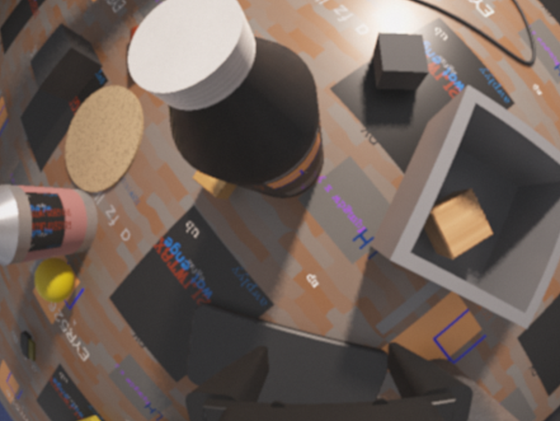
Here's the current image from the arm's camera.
1. Depth of the bin near (509, 197) from the viewer in centimeters? Tell me briefly.
The depth is 19.4 centimetres.
2. How far off is the block near (456, 224) from whoever took this picture in centimeters? Tell me briefly.
Roughly 17.0 centimetres.
3. How far off is the phone near (290, 356) from whoever took this picture in centimeters? Tell me briefly.
21.5 centimetres.
4. When you look at this picture and think about how far things are from the camera, which would you say is nearer, the spot at (84, 15) or the bottle near (252, 120)? Tell me briefly.
It's the bottle near (252, 120).
5. How much distance separates the camera from the spot at (490, 358) in centimeters? Tell me briefly.
Roughly 19.5 centimetres.
6. Length of the straight line joining the bottle near (252, 120) and the block near (456, 224) in centimeters? Tell me briefly.
About 14.8 centimetres.
7. How far into the scene is the spot at (508, 76), counting from the camera in centimeters? Tell me briefly.
It's about 19.7 centimetres away.
